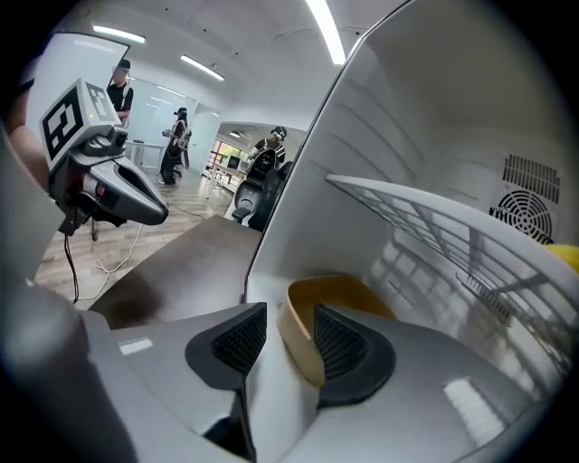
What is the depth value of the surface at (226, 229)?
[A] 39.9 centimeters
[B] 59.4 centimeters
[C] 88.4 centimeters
[A] 39.9 centimeters
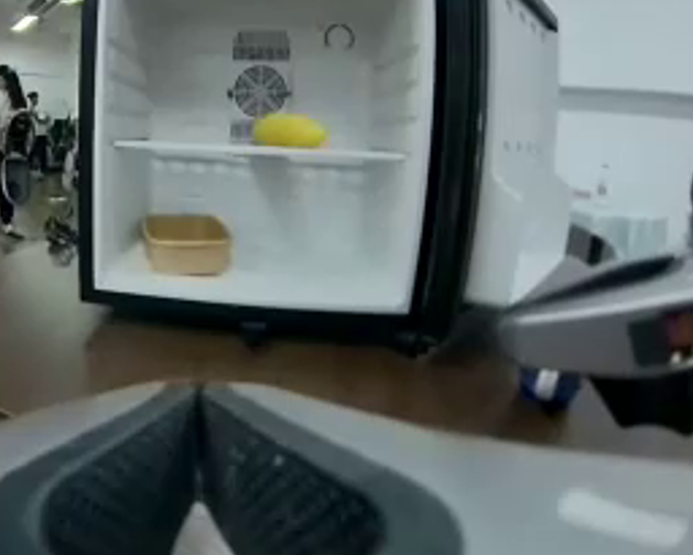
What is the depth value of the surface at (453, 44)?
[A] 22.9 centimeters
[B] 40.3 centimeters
[B] 40.3 centimeters
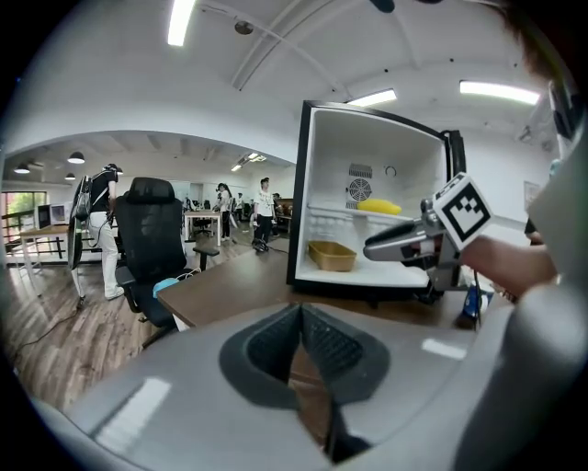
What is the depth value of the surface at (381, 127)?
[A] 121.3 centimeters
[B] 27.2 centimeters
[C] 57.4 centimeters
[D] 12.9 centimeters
[B] 27.2 centimeters
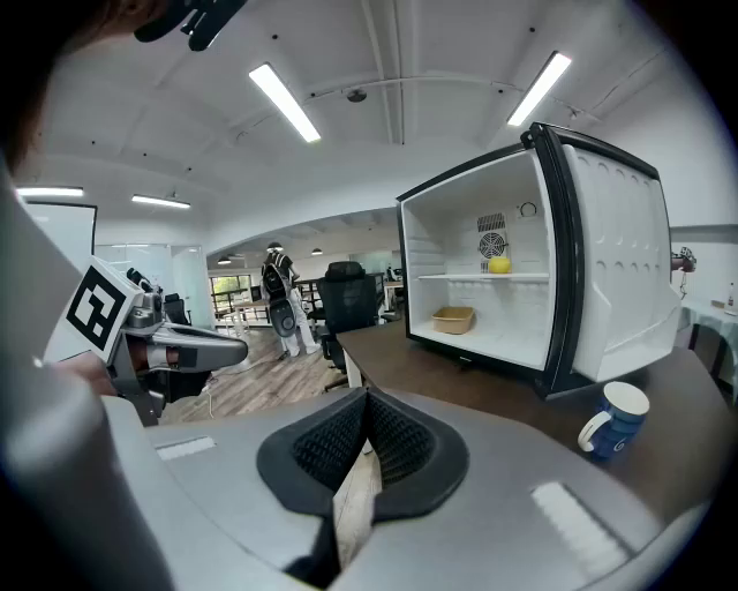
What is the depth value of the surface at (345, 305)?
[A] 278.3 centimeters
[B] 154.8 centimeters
[B] 154.8 centimeters
